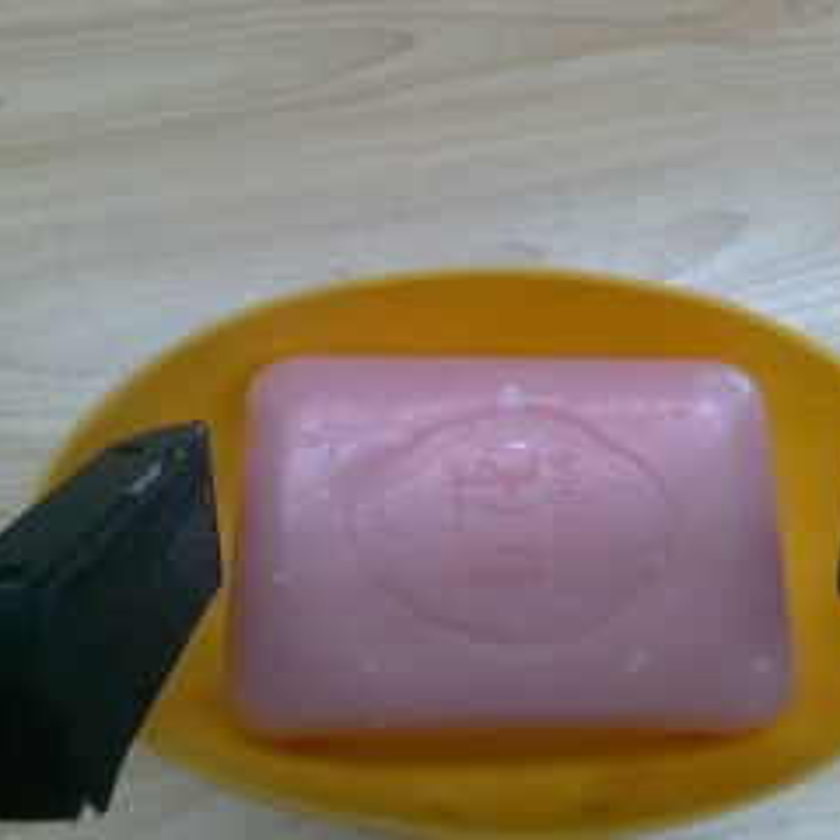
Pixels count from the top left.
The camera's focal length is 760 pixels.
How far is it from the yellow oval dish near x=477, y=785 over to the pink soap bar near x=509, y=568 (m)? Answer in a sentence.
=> It's about 0.029 m.
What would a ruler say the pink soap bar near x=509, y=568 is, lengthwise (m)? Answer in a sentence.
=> I'd guess 0.074 m.
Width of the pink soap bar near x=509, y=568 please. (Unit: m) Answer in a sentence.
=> It measures about 0.050 m.
